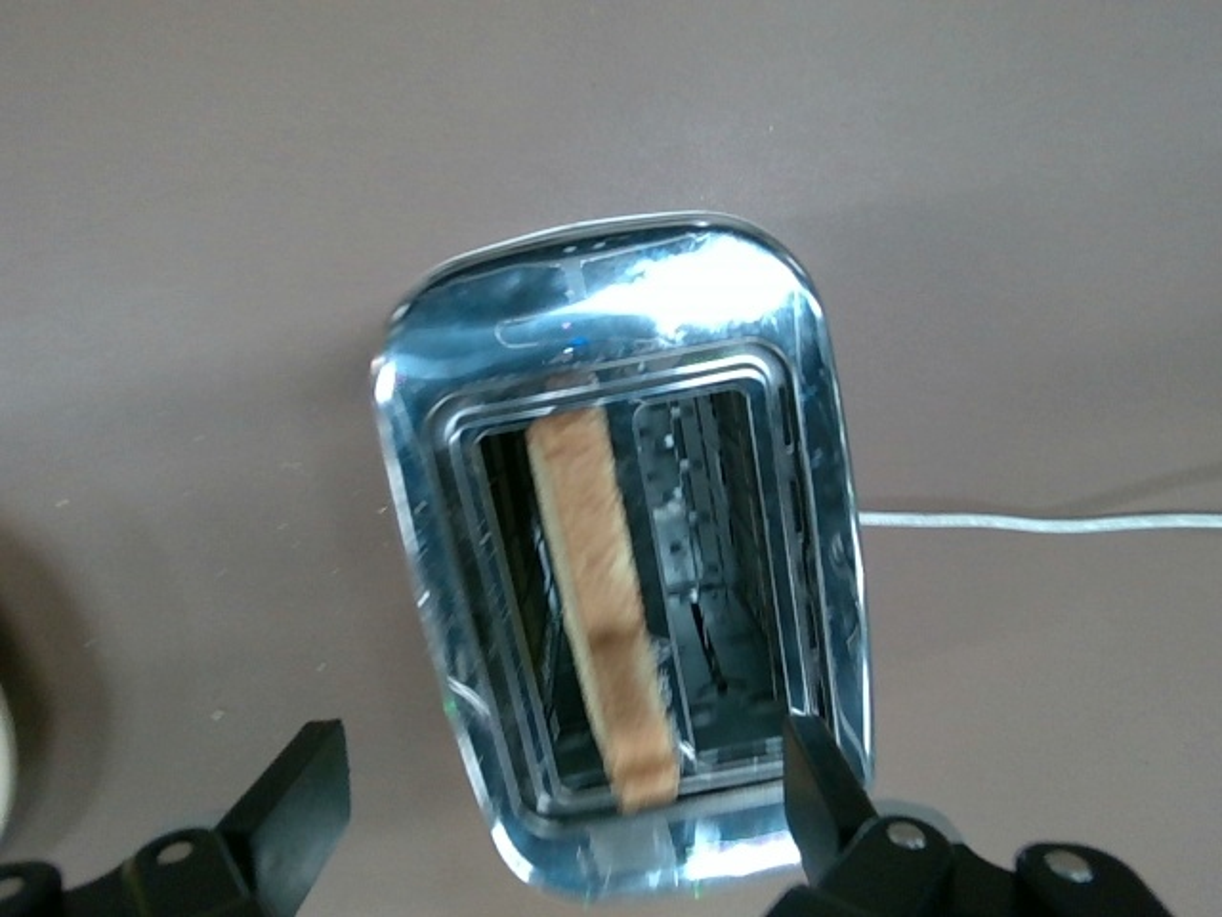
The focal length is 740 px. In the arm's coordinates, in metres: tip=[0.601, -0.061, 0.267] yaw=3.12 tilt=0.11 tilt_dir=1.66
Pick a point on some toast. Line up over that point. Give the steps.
Toast: at (602, 610)
Going straight down, the gripper lands at: (576, 592)
Offset right in the picture: about 0.008 m
Offset up in the picture: about -0.007 m
Picture right, in the arm's axes = (cos(yaw), sin(yaw)) = (cos(3.12), sin(3.12)) = (-1.000, 0.022)
Picture up, in the arm's axes = (-sin(yaw), cos(yaw)) = (-0.022, -1.000)
Move = offset right * picture right + offset up * picture up = 0.008 * (-1.000, 0.022) + (-0.007) * (-0.022, -1.000) = (-0.008, 0.007) m
Target = tip + move = (0.601, -0.061) + (-0.008, 0.007) = (0.593, -0.054) m
Distance to move = sqrt((-0.008)^2 + 0.007^2) = 0.011 m
Lined up before the move (within 0.02 m)? 0.011 < 0.02, so yes
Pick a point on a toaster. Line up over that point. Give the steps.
Toaster: at (820, 440)
Going straight down, the gripper lands at: (576, 592)
Offset right in the picture: about 0.080 m
Offset up in the picture: about 0.046 m
Picture right, in the arm's axes = (cos(yaw), sin(yaw)) = (cos(3.12), sin(3.12)) = (-1.000, 0.022)
Picture up, in the arm's axes = (-sin(yaw), cos(yaw)) = (-0.022, -1.000)
Move = offset right * picture right + offset up * picture up = 0.080 * (-1.000, 0.022) + 0.046 * (-0.022, -1.000) = (-0.081, -0.044) m
Target = tip + move = (0.601, -0.061) + (-0.081, -0.044) = (0.520, -0.105) m
Distance to move = sqrt((-0.081)^2 + (-0.044)^2) = 0.092 m
Lined up before the move (within 0.02 m)? 0.092 >= 0.02, so no
